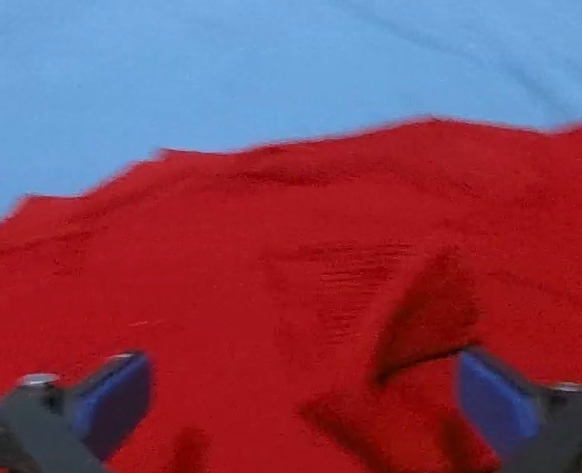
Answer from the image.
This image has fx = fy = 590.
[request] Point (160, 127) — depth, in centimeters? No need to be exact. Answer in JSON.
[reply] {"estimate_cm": 36}
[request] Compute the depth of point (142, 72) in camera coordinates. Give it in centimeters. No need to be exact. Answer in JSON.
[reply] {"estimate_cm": 42}
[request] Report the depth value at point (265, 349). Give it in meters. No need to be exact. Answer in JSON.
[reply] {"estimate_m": 0.23}
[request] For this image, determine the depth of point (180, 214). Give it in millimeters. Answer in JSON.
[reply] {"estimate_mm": 295}
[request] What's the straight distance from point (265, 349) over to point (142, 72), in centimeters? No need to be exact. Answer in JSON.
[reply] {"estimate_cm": 27}
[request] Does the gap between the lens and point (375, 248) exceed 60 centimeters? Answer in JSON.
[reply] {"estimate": false}
